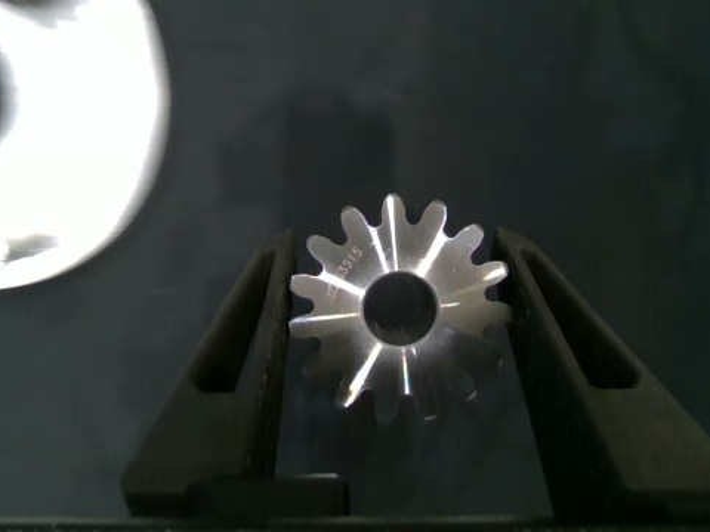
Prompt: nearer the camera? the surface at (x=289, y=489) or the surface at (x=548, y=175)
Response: surface at (x=289, y=489)

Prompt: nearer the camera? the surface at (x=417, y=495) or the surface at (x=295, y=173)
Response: surface at (x=295, y=173)

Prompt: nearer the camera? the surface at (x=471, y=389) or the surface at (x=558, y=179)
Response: surface at (x=471, y=389)

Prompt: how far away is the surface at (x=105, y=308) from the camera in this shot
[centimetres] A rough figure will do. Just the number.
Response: 18

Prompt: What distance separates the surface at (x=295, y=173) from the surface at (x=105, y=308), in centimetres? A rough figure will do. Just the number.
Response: 9

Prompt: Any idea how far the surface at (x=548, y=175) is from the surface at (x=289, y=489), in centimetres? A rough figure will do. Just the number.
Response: 15

